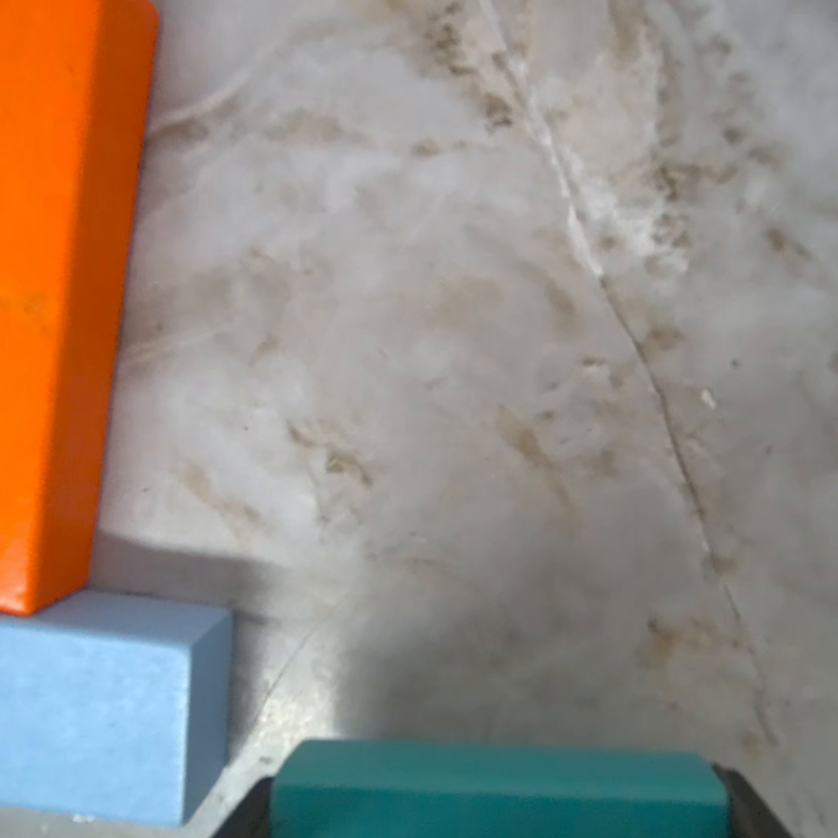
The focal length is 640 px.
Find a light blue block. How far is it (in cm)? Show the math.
Pixel: (63, 710)
Edges: (0, 802), (22, 617)
Size in the image = √((22 − 0)² + (802 − 617)²) = 186 px
Physical size ≈ 2.8 cm
Distance from the camera = focal length × physical size ÷ size in the image = 640 × 2.8 ÷ 186 = 9.6 cm
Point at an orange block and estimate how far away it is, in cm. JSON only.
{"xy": [26, 27], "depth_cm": 8.8}
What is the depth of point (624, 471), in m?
0.11
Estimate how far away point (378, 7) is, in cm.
10.0
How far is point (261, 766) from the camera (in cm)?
11.3
